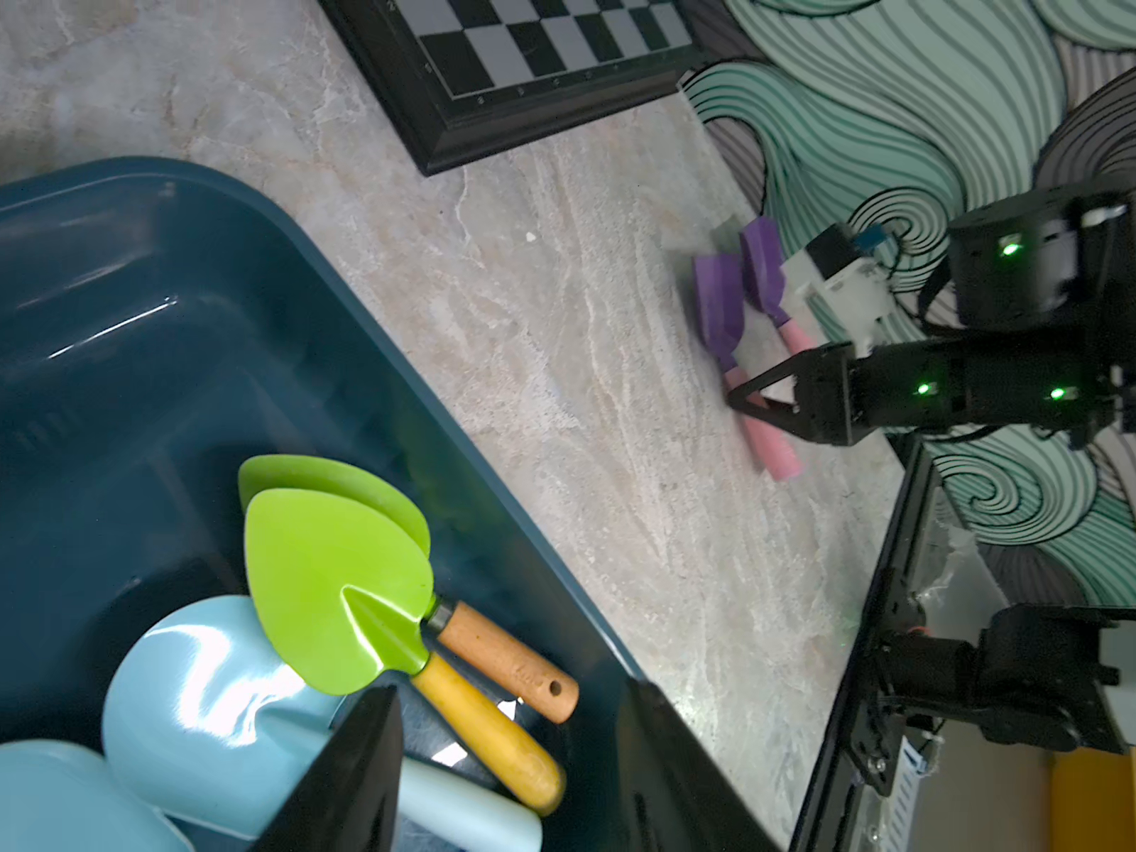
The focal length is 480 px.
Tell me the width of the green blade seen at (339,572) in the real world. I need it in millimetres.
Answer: 82 millimetres
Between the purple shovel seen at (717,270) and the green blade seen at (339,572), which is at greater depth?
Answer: the purple shovel
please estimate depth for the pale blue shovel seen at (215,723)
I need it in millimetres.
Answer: 191 millimetres
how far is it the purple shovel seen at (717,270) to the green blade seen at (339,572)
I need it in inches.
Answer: 15.4 inches
